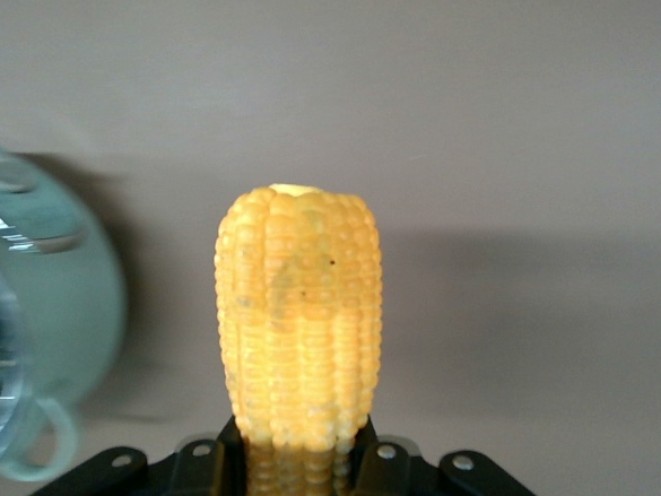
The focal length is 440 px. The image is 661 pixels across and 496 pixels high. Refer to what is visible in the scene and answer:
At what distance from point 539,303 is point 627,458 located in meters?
0.180

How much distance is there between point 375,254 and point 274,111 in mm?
273

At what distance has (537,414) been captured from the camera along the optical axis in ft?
1.302

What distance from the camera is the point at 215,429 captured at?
16.63 inches

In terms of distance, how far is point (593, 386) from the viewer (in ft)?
1.274

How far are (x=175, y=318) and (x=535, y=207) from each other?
13.00 inches

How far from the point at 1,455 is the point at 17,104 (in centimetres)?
27.9

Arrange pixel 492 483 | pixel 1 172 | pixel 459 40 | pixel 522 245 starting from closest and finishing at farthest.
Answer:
pixel 492 483 → pixel 1 172 → pixel 459 40 → pixel 522 245

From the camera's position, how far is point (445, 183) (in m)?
0.362

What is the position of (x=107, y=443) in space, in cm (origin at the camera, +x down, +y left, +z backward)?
(19.7, 22.4, -43.4)

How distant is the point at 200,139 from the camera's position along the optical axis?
0.370 meters

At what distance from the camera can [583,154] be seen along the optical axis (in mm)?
350

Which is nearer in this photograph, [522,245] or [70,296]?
[70,296]

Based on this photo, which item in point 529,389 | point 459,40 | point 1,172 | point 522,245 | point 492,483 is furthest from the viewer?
point 529,389

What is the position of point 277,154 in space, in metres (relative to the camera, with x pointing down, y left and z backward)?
(-0.078, 0.044, -0.367)

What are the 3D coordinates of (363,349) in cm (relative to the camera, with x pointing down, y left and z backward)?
(2.8, -0.9, -11.8)

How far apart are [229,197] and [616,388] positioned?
0.385 m

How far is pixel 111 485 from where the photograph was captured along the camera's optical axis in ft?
0.330

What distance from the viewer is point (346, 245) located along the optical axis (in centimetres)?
11.3

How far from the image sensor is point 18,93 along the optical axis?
0.373 meters

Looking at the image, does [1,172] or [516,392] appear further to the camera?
[516,392]

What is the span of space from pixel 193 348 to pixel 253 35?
10.91 inches

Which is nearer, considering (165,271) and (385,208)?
(385,208)
